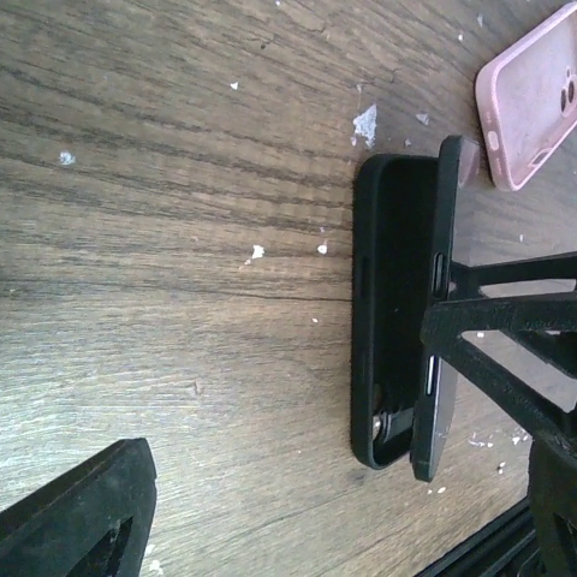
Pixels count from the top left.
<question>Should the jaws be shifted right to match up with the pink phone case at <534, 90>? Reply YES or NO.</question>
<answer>YES</answer>
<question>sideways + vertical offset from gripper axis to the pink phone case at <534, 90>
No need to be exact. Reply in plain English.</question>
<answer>Aligning the claw with the pink phone case at <534, 90> in the gripper's frame takes 13 centimetres right and 6 centimetres up.</answer>
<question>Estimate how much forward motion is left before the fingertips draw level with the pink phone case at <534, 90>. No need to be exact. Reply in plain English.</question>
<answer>Depth-wise, along the approach, the pink phone case at <534, 90> lies in front of the fingers by 27 centimetres.</answer>
